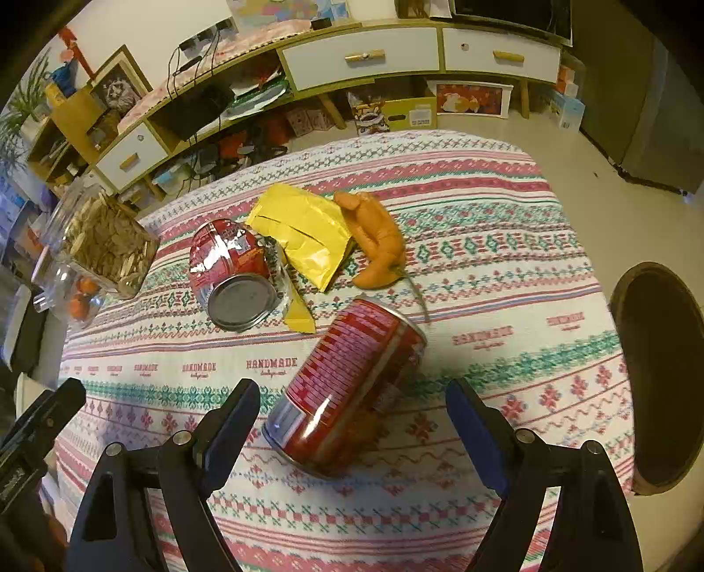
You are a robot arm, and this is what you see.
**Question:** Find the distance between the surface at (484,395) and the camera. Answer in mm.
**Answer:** About 138 millimetres

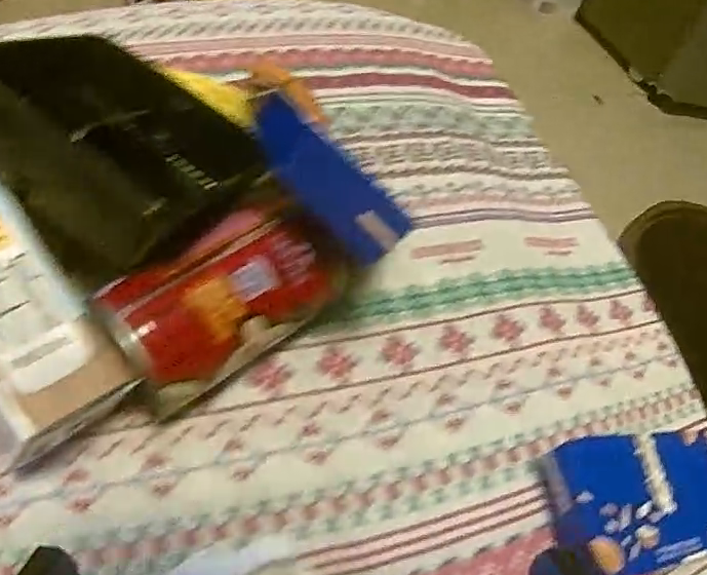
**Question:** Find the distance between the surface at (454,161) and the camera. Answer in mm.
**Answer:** About 333 millimetres

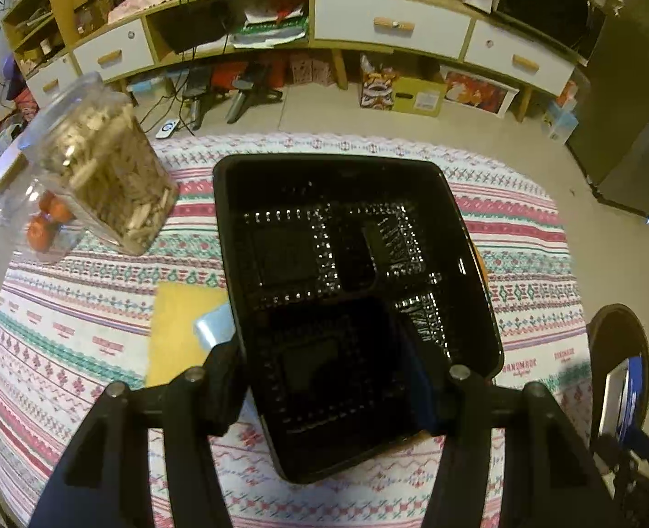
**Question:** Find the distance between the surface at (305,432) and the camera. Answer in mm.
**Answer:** About 97 millimetres

